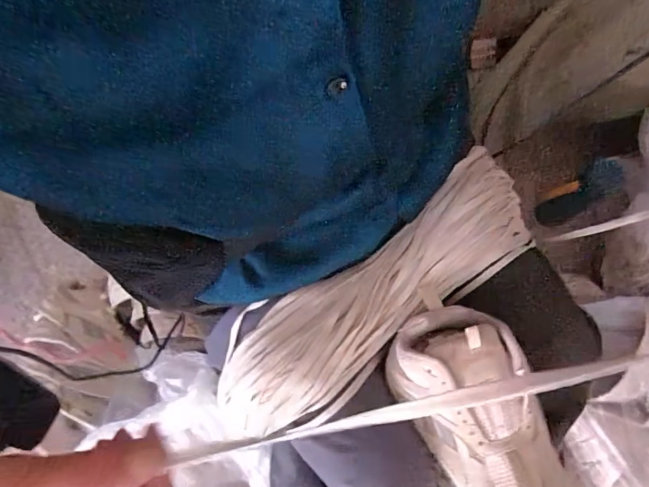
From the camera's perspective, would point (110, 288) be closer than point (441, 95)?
No

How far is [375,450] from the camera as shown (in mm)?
393

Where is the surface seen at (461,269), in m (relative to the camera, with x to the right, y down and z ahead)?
(0.147, 0.028, 0.439)

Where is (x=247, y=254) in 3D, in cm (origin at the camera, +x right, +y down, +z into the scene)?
(-6.9, 1.0, 39.2)

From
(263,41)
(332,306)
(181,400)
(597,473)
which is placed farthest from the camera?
(597,473)

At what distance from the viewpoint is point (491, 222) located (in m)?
0.444

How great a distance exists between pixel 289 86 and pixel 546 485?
0.429m

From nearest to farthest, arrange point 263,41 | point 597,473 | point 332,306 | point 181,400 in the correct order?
point 263,41 → point 332,306 → point 181,400 → point 597,473

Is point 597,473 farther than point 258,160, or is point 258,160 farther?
point 597,473

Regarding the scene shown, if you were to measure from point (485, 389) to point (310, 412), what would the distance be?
0.264 m

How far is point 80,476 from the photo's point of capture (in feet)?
0.642

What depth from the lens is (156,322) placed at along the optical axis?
2.484 ft

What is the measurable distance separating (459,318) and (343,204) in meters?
0.165

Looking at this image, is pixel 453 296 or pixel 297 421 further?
pixel 453 296

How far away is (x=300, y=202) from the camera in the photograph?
40.7cm

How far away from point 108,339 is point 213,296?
19.17 inches

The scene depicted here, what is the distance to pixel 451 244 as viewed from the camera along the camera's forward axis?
17.16 inches

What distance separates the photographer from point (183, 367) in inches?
19.94

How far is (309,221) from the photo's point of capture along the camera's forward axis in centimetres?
41.2

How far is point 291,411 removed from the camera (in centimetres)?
39.3

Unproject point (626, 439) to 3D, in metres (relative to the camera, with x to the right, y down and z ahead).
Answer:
(0.445, 0.289, 0.578)

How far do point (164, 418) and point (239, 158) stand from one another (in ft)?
1.060

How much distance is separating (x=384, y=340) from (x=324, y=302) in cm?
7.3
